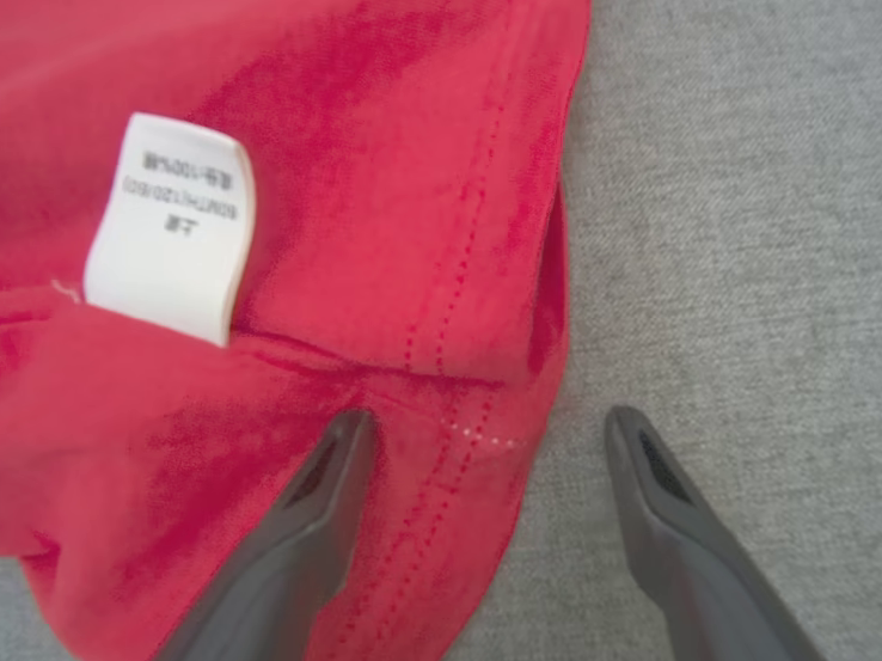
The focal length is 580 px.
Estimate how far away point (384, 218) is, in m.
0.10
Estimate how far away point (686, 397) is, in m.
0.10
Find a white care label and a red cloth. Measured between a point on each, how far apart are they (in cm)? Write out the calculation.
White care label: at (165, 265), depth ≈ 9.2 cm
Red cloth: at (26, 427), depth ≈ 9.5 cm
Gap in the image plane ≈ 3.7 cm
Depth gap = 9.5 − 9.2 = 0.3 cm
Distance = √(gap in the image plane² + depth gap²) = √(3.7² + 0.3²) = 3.7 cm
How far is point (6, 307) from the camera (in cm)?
10.9
